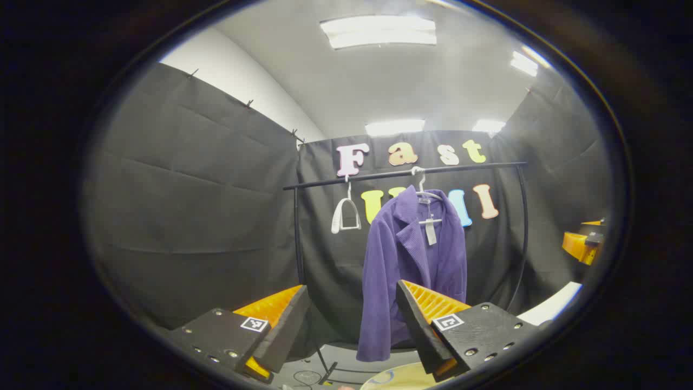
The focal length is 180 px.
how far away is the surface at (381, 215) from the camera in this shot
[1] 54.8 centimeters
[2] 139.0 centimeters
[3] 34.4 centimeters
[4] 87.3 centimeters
[1]
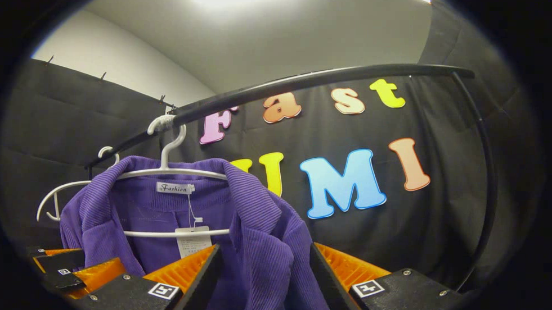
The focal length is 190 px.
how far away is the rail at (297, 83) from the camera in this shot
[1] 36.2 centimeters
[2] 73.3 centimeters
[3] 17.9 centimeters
[3]
